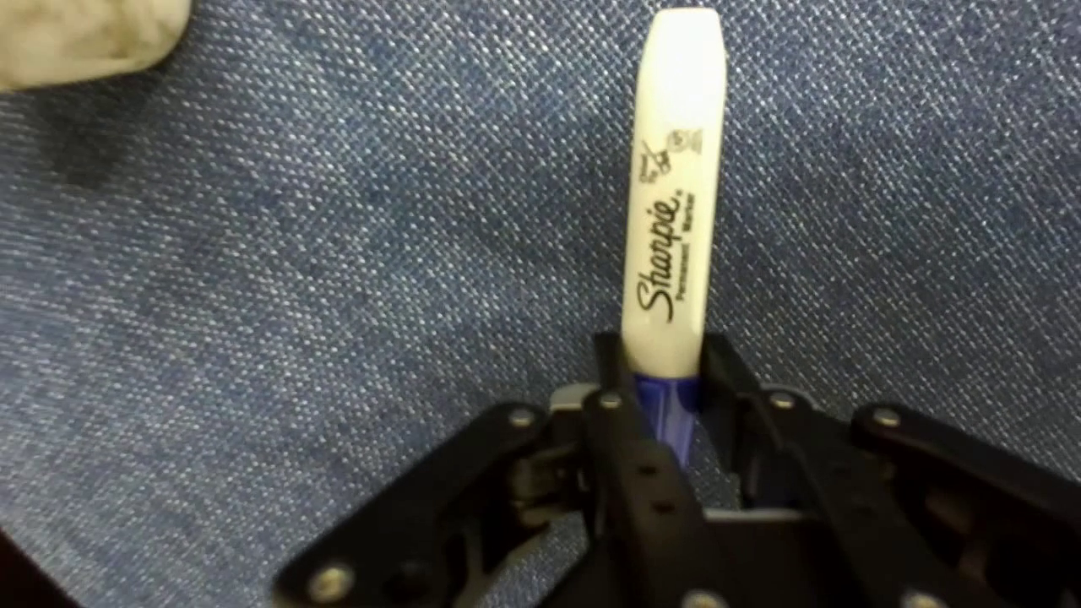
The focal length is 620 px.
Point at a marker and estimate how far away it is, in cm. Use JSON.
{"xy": [681, 70], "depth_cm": 13.9}
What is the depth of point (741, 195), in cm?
20.1
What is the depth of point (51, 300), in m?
0.24
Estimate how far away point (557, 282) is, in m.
0.22
